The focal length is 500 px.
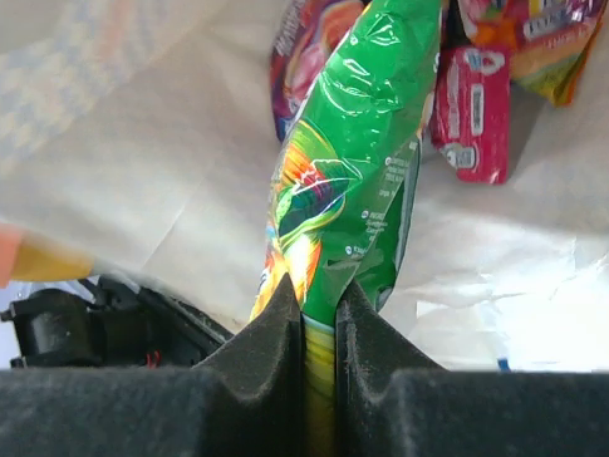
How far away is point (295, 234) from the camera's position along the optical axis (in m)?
0.116

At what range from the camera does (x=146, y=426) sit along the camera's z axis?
3.2 centimetres

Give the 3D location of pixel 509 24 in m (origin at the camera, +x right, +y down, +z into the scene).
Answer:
(0.117, -0.117, 0.276)

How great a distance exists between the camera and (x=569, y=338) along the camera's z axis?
321 mm

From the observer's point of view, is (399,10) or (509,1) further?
(509,1)

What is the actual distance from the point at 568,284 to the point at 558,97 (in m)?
0.123

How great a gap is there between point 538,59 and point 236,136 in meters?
0.206

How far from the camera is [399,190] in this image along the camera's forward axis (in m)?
0.120

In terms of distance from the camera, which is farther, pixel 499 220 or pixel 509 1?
pixel 499 220

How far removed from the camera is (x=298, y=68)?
34.6 centimetres

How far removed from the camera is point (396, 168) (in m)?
0.115

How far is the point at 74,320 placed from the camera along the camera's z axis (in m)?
0.463

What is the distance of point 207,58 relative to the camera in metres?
0.355

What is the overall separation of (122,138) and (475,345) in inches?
11.16

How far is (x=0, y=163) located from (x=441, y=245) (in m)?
0.291

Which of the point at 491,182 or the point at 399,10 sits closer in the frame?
the point at 399,10

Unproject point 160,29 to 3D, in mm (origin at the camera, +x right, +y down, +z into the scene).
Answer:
(-96, -132, 329)

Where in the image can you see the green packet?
[353,111]
